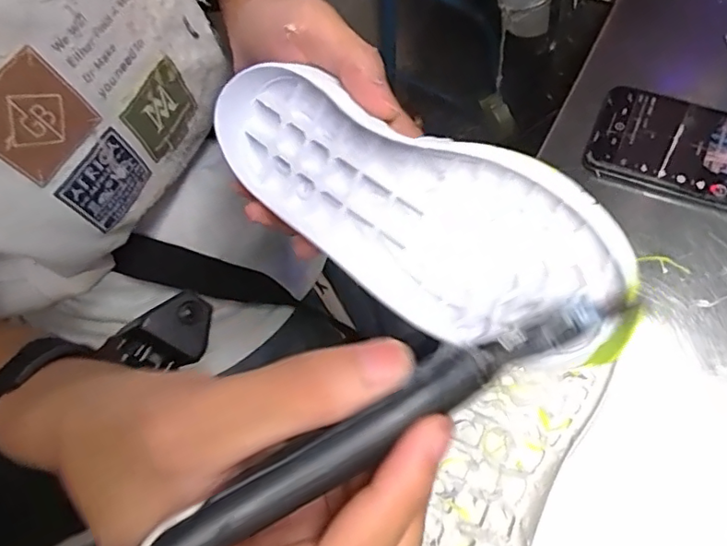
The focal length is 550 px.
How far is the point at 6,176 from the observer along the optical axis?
253mm

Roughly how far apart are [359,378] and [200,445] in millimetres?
42

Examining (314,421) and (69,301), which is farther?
(69,301)

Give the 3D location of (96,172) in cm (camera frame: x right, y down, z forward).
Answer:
(-13.5, -5.1, 29.0)

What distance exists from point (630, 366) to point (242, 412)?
0.922 feet

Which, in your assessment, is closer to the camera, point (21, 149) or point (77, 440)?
point (77, 440)

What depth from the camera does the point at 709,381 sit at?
0.324 meters

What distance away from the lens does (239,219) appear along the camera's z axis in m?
0.466

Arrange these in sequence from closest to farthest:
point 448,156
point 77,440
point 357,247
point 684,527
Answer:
1. point 77,440
2. point 448,156
3. point 357,247
4. point 684,527

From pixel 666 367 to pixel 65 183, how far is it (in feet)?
1.168

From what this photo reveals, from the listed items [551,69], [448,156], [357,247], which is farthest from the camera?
[551,69]

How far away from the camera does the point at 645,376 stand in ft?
1.092

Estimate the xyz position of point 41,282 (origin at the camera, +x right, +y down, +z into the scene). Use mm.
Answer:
(-236, 7, 422)

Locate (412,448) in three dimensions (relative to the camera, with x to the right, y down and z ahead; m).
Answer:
(0.012, 0.044, 0.135)

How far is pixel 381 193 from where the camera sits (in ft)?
0.778

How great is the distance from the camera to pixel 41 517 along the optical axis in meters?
0.810

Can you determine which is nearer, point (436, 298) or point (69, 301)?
point (436, 298)

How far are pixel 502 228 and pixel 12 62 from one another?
0.212 m

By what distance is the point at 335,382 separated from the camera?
14.1cm

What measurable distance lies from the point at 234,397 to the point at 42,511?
858mm

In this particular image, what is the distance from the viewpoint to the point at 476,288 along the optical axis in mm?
220

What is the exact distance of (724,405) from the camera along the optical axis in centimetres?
31.8

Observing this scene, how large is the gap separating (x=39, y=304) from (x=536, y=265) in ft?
1.248
